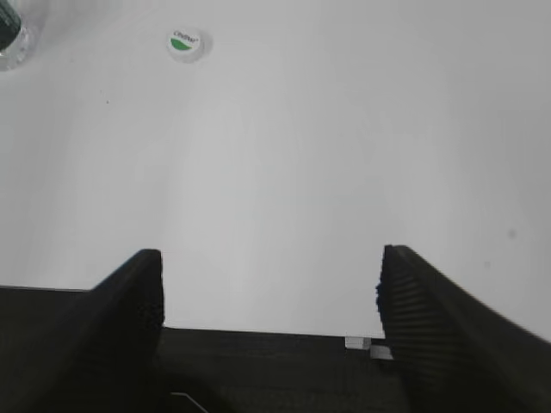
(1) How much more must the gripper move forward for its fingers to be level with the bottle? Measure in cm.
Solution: 29.8 cm
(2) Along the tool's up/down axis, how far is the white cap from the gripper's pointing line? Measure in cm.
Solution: 3.6 cm up
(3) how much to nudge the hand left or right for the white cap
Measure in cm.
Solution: 7.9 cm left
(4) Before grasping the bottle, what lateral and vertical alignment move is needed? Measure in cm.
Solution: 21.8 cm left, 3.9 cm up
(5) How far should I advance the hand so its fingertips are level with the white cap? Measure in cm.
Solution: 33.2 cm
